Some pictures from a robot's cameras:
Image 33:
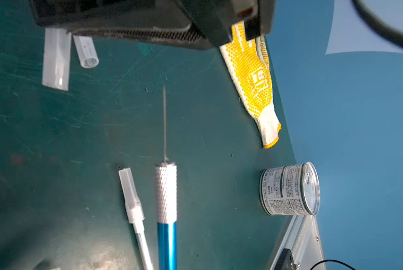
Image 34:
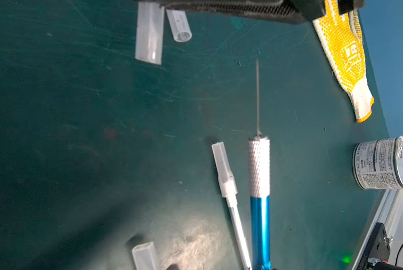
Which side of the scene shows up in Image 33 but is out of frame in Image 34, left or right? Right
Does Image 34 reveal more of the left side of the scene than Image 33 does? Yes
